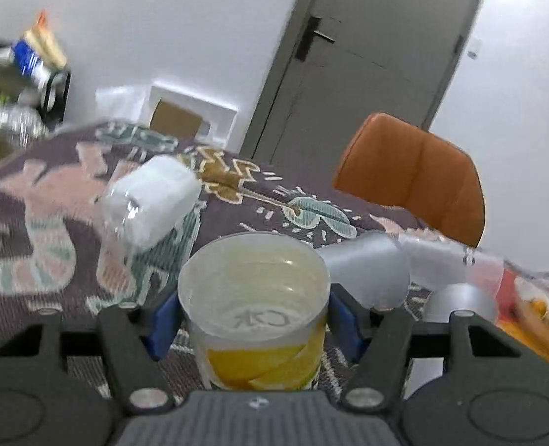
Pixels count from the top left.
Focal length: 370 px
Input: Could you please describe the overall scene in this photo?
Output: A black gripper is reaching toward a pale, rounded container on a table covered with a dark floral-patterned cloth. Several other whitish containers lie or stand around it. Behind the table there are a brown chair back, a grey door and pale walls.
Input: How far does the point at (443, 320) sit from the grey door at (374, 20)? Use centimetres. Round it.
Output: 166
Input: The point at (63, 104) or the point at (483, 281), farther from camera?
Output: point at (63, 104)
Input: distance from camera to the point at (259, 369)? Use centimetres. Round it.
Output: 12
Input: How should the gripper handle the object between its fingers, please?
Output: It should close both fingers gently and evenly on the sides of the object, then lift it slowly and keep it upright.
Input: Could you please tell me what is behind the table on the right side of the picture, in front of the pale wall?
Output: It looks like the rounded back of a brown chair.
